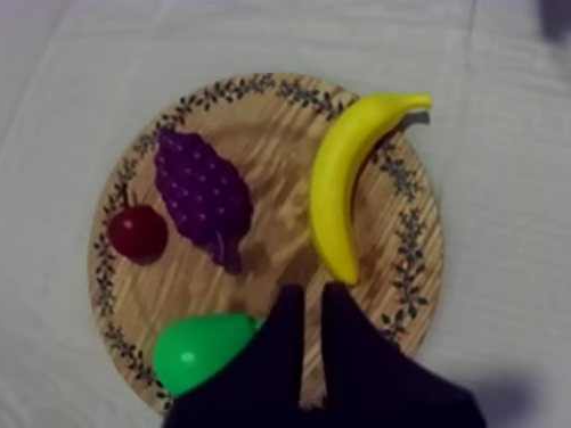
Can you see a small red fruit? (Y/N)
Y

The surface at (x=147, y=207) to the surface at (x=87, y=153), how far? Roughly is fine.
about 15 centimetres

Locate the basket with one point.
not in the image

Locate the green pear and estimate the distance from the camera (centimetres).
(x=204, y=348), 31 centimetres

The surface at (x=417, y=249) and the surface at (x=294, y=97): which one is nearer to the camera?
the surface at (x=417, y=249)

Point to the round wooden board, then give the depth in centimetres.
(x=414, y=273), 32 centimetres

Is a yellow banana visible? (Y/N)
Y

